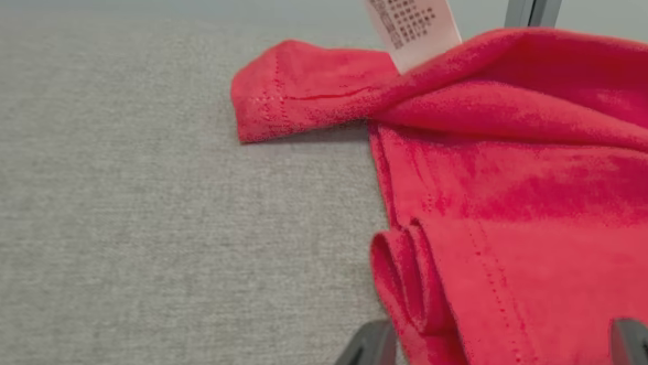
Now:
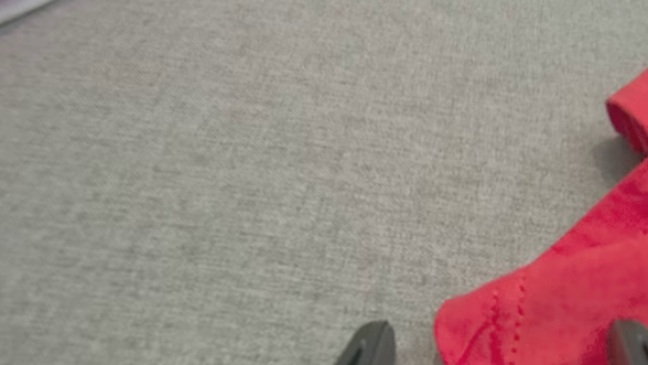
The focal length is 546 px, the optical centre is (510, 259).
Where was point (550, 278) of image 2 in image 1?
moved
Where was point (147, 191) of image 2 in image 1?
out of view
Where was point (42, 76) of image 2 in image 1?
out of view
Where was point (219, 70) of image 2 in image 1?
out of view
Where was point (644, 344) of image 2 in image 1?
on the gripper
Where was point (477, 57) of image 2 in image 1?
out of view
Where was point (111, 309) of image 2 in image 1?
out of view
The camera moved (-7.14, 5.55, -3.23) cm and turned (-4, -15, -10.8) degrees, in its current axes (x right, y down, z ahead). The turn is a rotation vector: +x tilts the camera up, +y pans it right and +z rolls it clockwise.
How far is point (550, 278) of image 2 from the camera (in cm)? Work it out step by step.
Match in image 1: it moved, so can't triangulate
Depth ≈ 10.7 cm
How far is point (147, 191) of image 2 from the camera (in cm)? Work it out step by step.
Match in image 1: out of view, so can't triangulate
Depth ≈ 12.5 cm
